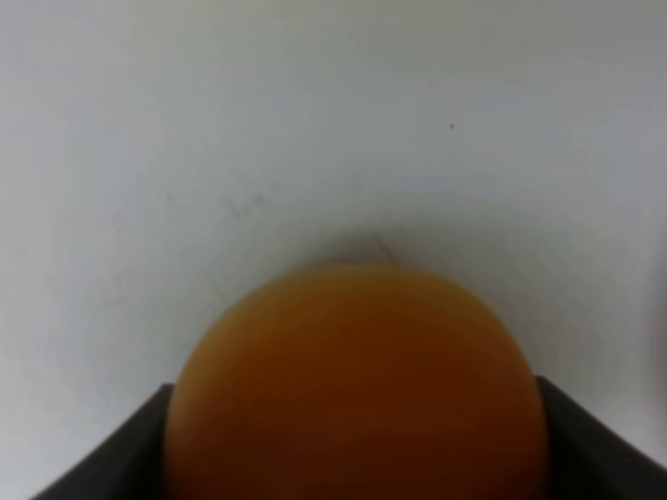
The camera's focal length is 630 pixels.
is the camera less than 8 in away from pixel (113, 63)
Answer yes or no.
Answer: Yes.
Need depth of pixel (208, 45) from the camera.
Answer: 5.3 in.
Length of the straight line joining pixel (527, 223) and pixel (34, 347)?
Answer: 4.5 in.
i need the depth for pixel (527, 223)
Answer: 5.6 in.
